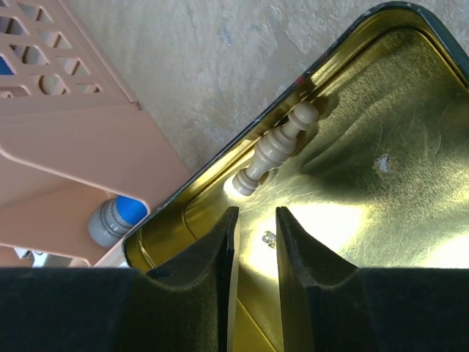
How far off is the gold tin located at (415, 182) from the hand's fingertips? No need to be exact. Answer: 7 cm.
